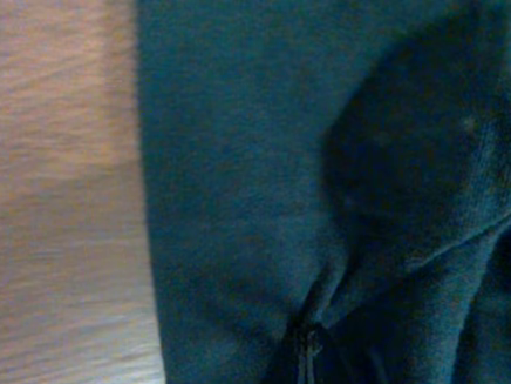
| alignment offset from the gripper's centerline to the blue-grey cloth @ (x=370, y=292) (mm; use signs: + is right and down) | [18, -5] |
| axial distance tip to the blue-grey cloth (mm) | 16 |
